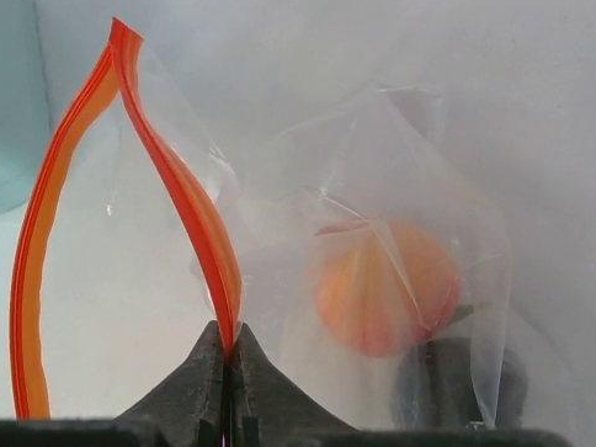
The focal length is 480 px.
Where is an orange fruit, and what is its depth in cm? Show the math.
Location: (389, 282)
Edges: (314, 288), (459, 288)
Apparent span = 459 − 314 = 145 px
True span ≈ 8.3 cm
Distance = focal length × true span / apparent span = 480 × 8.3 / 145 = 27.5 cm
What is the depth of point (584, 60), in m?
0.29
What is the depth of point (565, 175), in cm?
27.7
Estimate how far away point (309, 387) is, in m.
0.28
